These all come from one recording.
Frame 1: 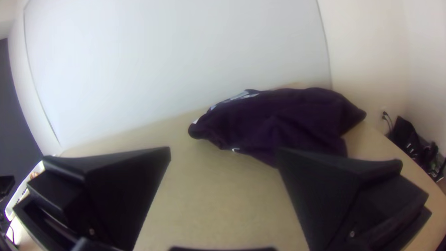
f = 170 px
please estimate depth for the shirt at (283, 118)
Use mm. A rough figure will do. 223 mm or so.
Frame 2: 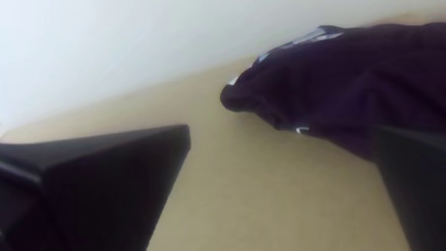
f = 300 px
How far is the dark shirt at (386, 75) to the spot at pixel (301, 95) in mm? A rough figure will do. Around 103 mm, point to point.
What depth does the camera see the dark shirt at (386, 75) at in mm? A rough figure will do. The camera is 199 mm from the dark shirt at (386, 75).
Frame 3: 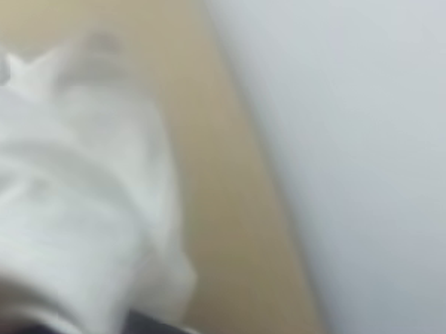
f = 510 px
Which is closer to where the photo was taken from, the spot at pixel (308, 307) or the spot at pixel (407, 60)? The spot at pixel (308, 307) is the nearer one.
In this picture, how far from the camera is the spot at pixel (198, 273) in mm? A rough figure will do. Looks like 407 mm.
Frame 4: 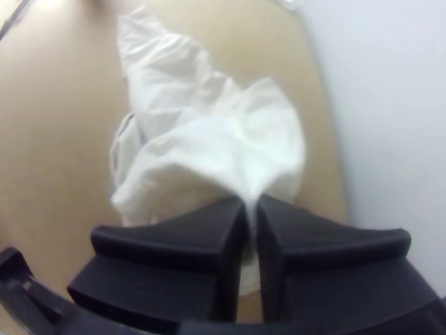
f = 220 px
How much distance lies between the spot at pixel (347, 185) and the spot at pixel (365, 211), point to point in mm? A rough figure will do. I get 112 mm.
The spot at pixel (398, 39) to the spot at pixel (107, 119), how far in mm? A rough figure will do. The distance is about 833 mm.
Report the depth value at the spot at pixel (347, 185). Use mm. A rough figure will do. Looks like 631 mm.
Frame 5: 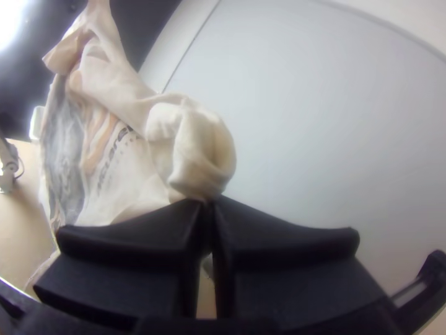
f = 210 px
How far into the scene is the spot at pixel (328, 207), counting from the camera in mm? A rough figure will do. Roughly 674 mm.
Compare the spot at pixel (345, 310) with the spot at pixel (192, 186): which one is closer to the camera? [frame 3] The spot at pixel (192, 186) is closer to the camera.
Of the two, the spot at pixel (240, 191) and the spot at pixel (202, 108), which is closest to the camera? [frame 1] I'd say the spot at pixel (240, 191).
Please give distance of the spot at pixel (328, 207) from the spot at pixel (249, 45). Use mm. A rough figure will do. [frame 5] The distance is about 823 mm.
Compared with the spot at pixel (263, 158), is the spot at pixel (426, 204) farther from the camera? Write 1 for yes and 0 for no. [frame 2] 0
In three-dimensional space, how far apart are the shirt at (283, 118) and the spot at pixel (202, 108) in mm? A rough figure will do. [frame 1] 558 mm
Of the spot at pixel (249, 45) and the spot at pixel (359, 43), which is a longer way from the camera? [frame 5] The more distant is the spot at pixel (249, 45).
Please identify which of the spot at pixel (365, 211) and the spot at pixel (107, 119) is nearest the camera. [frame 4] The spot at pixel (107, 119).
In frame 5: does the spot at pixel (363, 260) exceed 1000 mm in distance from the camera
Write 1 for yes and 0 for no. 0
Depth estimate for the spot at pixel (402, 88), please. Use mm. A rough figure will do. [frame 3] It's 675 mm away.
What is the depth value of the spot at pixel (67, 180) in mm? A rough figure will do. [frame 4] 213 mm from the camera.
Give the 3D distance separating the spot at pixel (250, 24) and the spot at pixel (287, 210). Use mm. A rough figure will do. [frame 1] Somewhere around 653 mm.
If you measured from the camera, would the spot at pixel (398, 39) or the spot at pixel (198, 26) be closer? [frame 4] The spot at pixel (198, 26), by the look of it.
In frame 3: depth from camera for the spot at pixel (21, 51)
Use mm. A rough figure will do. It's roughly 390 mm from the lens.
